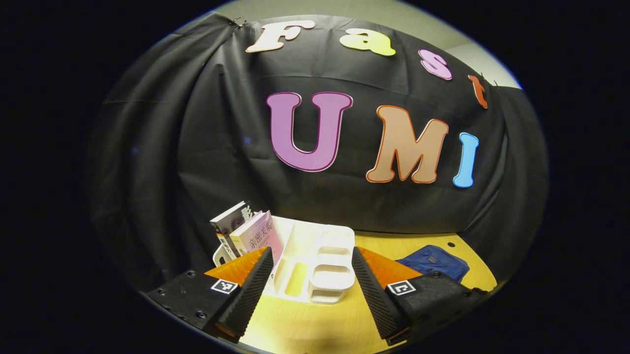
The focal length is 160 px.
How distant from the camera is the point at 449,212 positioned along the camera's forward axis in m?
0.572

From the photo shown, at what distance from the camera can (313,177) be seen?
578 millimetres

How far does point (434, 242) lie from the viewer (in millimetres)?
604

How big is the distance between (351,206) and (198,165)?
646 millimetres

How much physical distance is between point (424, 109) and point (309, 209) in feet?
2.157

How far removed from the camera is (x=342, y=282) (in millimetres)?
279

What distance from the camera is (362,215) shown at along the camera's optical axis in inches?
25.21

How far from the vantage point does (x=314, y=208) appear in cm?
66.6

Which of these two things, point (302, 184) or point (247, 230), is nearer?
point (247, 230)

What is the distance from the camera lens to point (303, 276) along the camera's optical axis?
433mm

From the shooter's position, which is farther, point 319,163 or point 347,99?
point 319,163

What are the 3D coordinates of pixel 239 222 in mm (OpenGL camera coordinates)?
(-209, -131, -388)

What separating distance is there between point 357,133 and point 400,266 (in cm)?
47.6

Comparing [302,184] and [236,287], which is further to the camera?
[302,184]

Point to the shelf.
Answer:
[315,255]

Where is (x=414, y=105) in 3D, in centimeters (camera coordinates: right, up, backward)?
(34.9, 30.2, -41.4)

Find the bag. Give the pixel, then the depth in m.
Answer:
(433, 263), 0.399 m

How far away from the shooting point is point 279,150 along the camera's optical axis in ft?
1.821

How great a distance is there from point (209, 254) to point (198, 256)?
73mm
